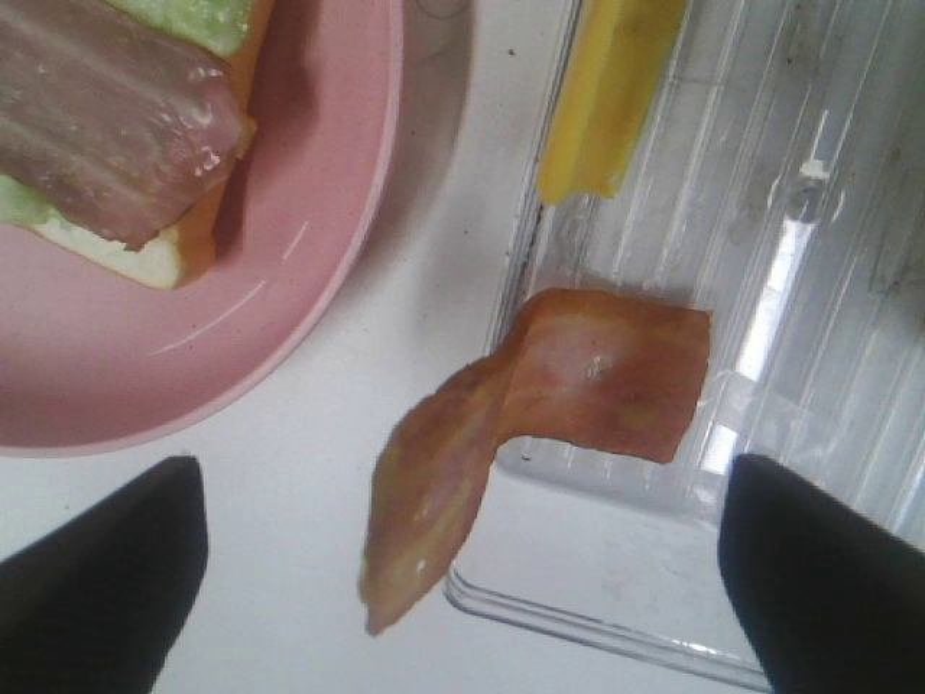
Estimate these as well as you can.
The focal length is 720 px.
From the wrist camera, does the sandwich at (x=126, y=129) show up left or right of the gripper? left
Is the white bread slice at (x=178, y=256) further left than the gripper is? Yes.
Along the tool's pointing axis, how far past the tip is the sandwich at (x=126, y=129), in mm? 66
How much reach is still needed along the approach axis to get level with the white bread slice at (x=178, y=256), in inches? 2.8
